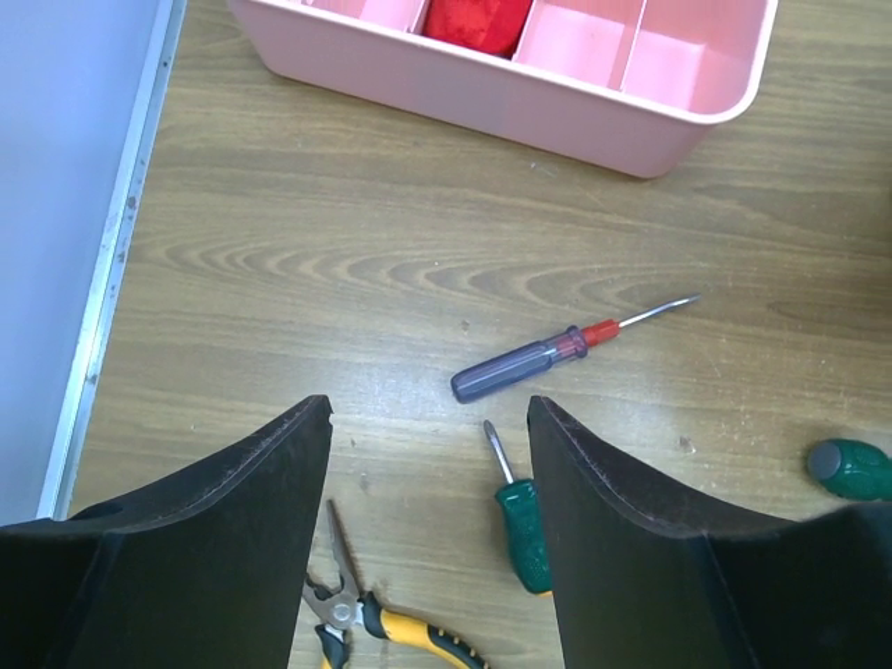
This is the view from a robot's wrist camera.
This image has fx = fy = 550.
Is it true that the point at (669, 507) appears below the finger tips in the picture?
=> Yes.
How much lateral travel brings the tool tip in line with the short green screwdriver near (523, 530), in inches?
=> About 1.8 inches to the right.
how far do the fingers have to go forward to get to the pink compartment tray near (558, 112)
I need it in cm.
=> Approximately 21.0 centimeters.
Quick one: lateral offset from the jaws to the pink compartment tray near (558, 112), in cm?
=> Roughly 6.7 centimeters to the right.
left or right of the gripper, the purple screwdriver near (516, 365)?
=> Right.
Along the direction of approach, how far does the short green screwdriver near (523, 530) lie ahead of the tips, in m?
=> Around 0.028 meters forward.
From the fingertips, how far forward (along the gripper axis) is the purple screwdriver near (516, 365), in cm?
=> Approximately 11.1 centimeters.
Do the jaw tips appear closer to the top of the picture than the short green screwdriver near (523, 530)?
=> Yes.
